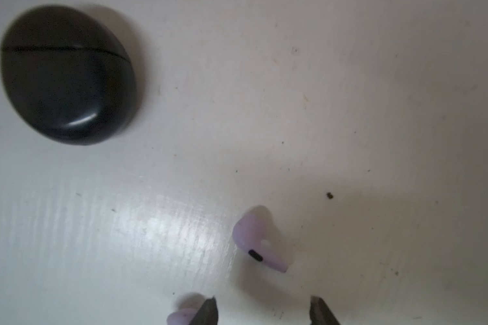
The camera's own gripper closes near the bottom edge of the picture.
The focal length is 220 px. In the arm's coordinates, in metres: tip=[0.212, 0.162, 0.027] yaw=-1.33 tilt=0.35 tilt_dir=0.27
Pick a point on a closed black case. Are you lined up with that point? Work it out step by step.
Closed black case: at (66, 76)
Going straight down, the gripper lands at: (260, 285)
Gap right in the picture: about -0.072 m
Gap up in the picture: about 0.090 m
Picture right, in the arm's axes = (cos(yaw), sin(yaw)) = (cos(-1.33), sin(-1.33)) = (0.238, -0.971)
Picture up, in the arm's axes = (-sin(yaw), cos(yaw)) = (0.971, 0.238)
Move = gap right * picture right + gap up * picture up = -0.072 * (0.238, -0.971) + 0.090 * (0.971, 0.238) = (0.070, 0.091) m
Goal = tip + move = (0.212, 0.162) + (0.070, 0.091) = (0.282, 0.253) m
Length of the move = sqrt(0.070^2 + 0.091^2) = 0.115 m
Lined up (within 0.02 m)? 0.115 >= 0.02, so no
